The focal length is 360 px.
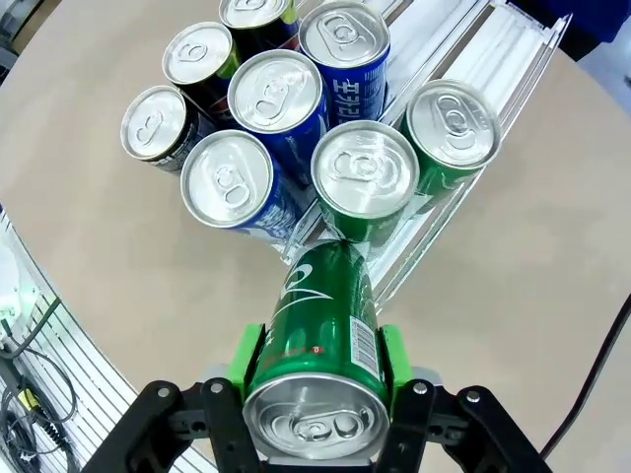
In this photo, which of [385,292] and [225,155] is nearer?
[225,155]

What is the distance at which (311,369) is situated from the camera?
0.324 ft

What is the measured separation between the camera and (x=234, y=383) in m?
0.11

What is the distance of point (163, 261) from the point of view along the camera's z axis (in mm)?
333

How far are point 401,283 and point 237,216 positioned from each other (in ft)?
0.57

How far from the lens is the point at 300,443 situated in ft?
0.33

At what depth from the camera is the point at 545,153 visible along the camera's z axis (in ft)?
0.94

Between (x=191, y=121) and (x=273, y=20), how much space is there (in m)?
0.09

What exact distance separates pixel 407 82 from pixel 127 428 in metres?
0.34

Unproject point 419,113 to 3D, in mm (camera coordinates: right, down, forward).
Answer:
(54, -67, 169)

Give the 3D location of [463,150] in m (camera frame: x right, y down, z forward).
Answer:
(0.076, -0.048, 0.165)

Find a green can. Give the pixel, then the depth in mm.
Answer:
(321,331), 117 mm

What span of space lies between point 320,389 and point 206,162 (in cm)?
13.3

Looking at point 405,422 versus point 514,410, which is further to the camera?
point 514,410

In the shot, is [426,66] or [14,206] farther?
[14,206]

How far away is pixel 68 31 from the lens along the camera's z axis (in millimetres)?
378

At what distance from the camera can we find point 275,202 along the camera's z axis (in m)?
0.19

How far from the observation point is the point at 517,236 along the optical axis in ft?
0.95
